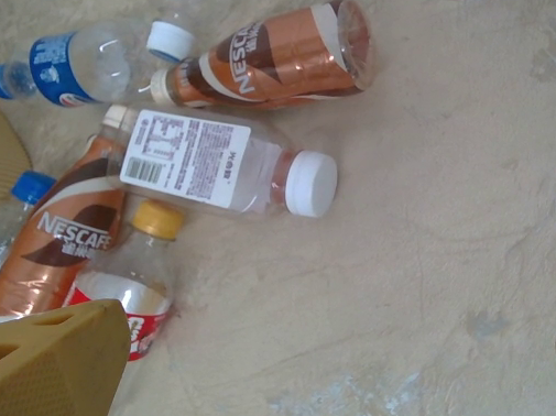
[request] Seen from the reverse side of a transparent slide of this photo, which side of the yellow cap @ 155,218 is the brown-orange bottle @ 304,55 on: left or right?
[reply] left
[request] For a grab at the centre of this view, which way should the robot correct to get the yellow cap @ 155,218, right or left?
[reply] left
